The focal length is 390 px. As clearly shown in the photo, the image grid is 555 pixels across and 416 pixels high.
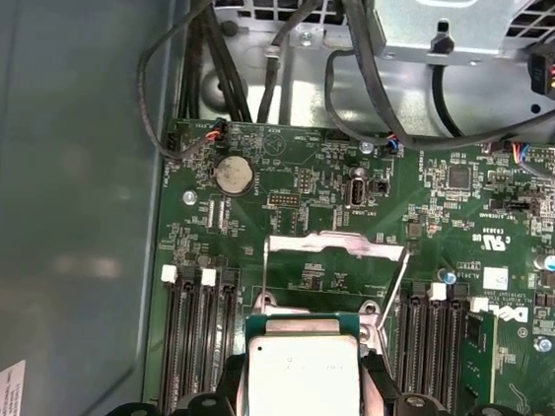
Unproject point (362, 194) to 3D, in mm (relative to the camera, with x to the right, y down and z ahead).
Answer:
(43, -7, 200)

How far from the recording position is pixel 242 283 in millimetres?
212

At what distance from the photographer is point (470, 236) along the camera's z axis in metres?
0.212

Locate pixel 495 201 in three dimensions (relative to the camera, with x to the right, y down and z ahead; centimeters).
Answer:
(11.8, -0.4, 21.2)

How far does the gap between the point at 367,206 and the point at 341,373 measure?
0.096m

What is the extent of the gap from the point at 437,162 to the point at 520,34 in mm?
86

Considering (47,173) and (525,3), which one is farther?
(525,3)

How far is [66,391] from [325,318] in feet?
0.322

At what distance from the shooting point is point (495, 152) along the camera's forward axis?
8.41 inches

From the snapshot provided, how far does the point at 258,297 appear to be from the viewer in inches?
8.29

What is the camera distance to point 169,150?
0.196 metres

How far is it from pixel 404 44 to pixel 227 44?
13.3cm

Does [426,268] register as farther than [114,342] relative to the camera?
Yes

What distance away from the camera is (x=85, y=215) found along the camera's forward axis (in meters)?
0.138

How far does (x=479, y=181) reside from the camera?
213 millimetres

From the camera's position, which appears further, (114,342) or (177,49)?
(177,49)

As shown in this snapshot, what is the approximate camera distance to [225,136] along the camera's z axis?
0.205m

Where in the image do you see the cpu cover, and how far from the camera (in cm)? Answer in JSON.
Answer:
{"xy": [330, 245], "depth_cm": 21.0}
